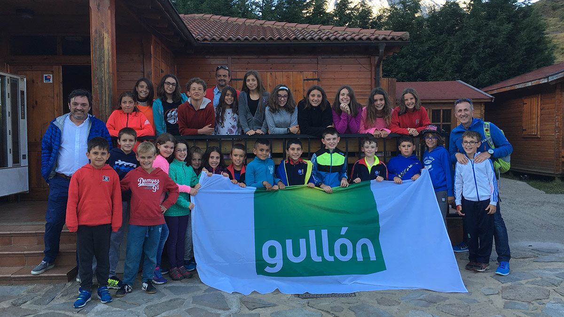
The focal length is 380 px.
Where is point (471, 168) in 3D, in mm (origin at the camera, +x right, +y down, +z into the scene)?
(2116, 110, 4195)

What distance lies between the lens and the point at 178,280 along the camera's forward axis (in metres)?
3.97

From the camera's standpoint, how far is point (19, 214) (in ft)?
17.6

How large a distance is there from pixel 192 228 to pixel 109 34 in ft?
9.00

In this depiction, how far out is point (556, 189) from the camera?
1118 cm

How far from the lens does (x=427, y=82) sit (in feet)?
57.9

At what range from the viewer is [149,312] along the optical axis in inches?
127

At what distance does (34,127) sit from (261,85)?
455 cm

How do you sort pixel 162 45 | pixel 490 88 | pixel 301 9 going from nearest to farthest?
pixel 162 45 < pixel 490 88 < pixel 301 9

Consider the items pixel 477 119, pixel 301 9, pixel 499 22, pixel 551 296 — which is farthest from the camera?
pixel 301 9

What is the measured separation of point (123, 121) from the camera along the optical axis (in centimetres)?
447

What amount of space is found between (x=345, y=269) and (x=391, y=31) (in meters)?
7.32

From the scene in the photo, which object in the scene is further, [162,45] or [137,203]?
[162,45]

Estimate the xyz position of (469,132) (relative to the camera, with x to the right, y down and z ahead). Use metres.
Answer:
(2.09, -0.29, 4.18)

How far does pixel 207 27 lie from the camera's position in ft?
35.6

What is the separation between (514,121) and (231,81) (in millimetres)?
12845

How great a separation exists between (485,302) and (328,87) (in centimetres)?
675

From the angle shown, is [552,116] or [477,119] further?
[552,116]

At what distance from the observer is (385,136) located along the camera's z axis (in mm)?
4559

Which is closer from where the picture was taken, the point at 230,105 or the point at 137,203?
the point at 137,203

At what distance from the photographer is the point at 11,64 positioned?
266 inches

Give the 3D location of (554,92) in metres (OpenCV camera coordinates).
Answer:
(9.63, -2.34, 13.27)

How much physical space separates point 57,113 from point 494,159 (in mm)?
7051
